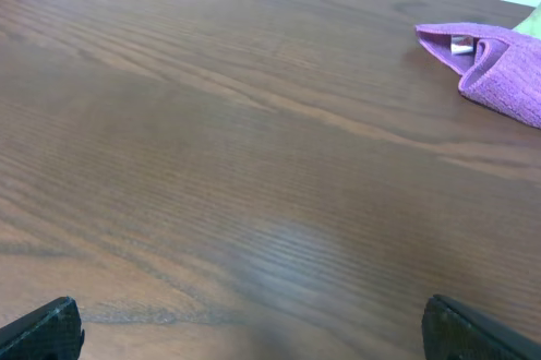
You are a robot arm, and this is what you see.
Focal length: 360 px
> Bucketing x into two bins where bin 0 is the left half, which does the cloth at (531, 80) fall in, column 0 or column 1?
column 1
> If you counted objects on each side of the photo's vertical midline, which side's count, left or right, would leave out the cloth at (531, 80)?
left
